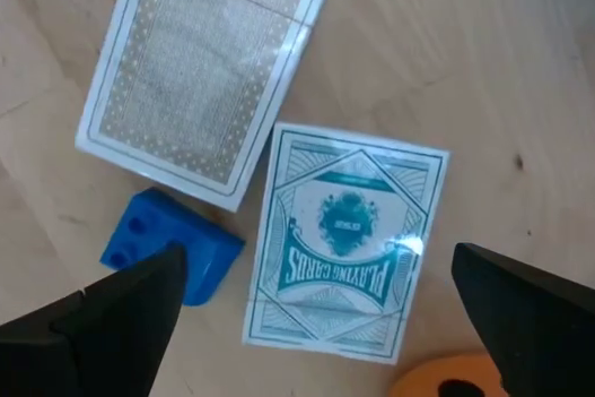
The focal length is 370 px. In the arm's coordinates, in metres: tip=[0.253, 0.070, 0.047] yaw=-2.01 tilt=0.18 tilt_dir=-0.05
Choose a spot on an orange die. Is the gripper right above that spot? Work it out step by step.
Orange die: pixel (452, 379)
Where the gripper would land: (317, 229)
Error right in the image ≈ 0.057 m
Error up in the image ≈ -0.066 m
Image right, in the arm's axes = (cos(yaw), sin(yaw)) = (cos(-2.01), sin(-2.01)) = (-0.425, -0.905)
Image up, in the arm's axes = (-sin(yaw), cos(yaw)) = (0.905, -0.425)
Move = error right · image right + error up · image up = 0.057 · (-0.425, -0.905) + (-0.066) · (0.905, -0.425) = (-0.084, -0.024) m
New position = tip + move = (0.253, 0.070) + (-0.084, -0.024) = (0.169, 0.046) m
Length of the move = √((-0.084)² + (-0.024)²) = 0.087 m
Lined up (within 0.02 m)? 0.087 ≥ 0.02, so no
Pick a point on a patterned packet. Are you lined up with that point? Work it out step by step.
Patterned packet: pixel (198, 86)
Where the gripper would land: (317, 229)
Error right in the image ≈ -0.043 m
Error up in the image ≈ 0.053 m
Image right, in the arm's axes = (cos(yaw), sin(yaw)) = (cos(-2.01), sin(-2.01)) = (-0.425, -0.905)
Image up, in the arm's axes = (-sin(yaw), cos(yaw)) = (0.905, -0.425)
Move = error right · image right + error up · image up = -0.043 · (-0.425, -0.905) + 0.053 · (0.905, -0.425) = (0.066, 0.016) m
New position = tip + move = (0.253, 0.070) + (0.066, 0.016) = (0.319, 0.086) m
Length of the move = √(0.066² + 0.016²) = 0.068 m
Lined up (within 0.02 m)? 0.068 ≥ 0.02, so no
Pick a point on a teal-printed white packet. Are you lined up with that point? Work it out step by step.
Teal-printed white packet: pixel (344, 256)
Where the gripper would land: (317, 229)
Error right in the image ≈ 0.010 m
Error up in the image ≈ -0.011 m
Image right, in the arm's axes = (cos(yaw), sin(yaw)) = (cos(-2.01), sin(-2.01)) = (-0.425, -0.905)
Image up, in the arm's axes = (-sin(yaw), cos(yaw)) = (0.905, -0.425)
Move = error right · image right + error up · image up = 0.010 · (-0.425, -0.905) + (-0.011) · (0.905, -0.425) = (-0.014, -0.004) m
New position = tip + move = (0.253, 0.070) + (-0.014, -0.004) = (0.239, 0.066) m
Length of the move = √((-0.014)² + (-0.004)²) = 0.015 m
Lined up (within 0.02 m)? 0.015 < 0.02, so yes
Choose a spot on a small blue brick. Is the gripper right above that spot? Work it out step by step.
Small blue brick: pixel (209, 255)
Where the gripper would land: (317, 229)
Error right in the image ≈ -0.043 m
Error up in the image ≈ -0.011 m
Image right, in the arm's axes = (cos(yaw), sin(yaw)) = (cos(-2.01), sin(-2.01)) = (-0.425, -0.905)
Image up, in the arm's axes = (-sin(yaw), cos(yaw)) = (0.905, -0.425)
Move = error right · image right + error up · image up = -0.043 · (-0.425, -0.905) + (-0.011) · (0.905, -0.425) = (0.008, 0.044) m
New position = tip + move = (0.253, 0.070) + (0.008, 0.044) = (0.261, 0.114) m
Length of the move = √(0.008² + 0.044²) = 0.045 m
Lined up (within 0.02 m)? 0.045 ≥ 0.02, so no
